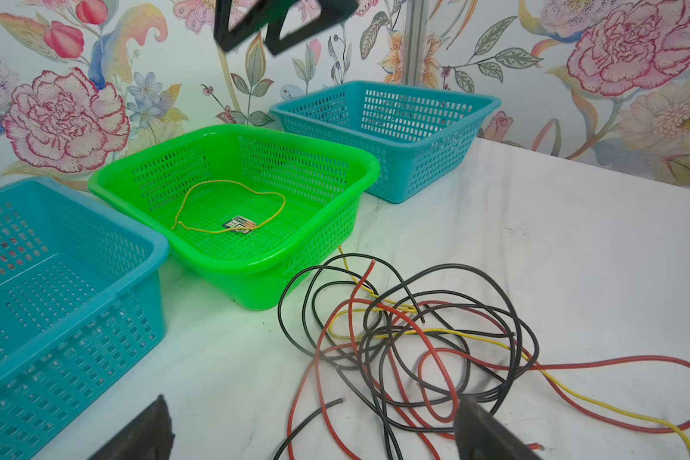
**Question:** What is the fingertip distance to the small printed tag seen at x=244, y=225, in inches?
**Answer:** Roughly 14.9 inches

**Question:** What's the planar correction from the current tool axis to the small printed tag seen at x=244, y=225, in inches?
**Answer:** 4.2 inches to the left / 3.1 inches down

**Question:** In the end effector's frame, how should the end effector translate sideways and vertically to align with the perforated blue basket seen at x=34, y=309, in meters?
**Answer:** 0.346 meters to the left / 0.134 meters down

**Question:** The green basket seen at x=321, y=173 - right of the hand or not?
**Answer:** Yes

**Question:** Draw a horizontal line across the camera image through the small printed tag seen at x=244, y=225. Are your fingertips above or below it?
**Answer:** Below

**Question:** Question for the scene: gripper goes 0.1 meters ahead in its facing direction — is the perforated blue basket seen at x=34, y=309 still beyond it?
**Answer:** Yes

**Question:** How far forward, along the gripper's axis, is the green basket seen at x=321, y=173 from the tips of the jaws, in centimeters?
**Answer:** Roughly 37.9 centimeters

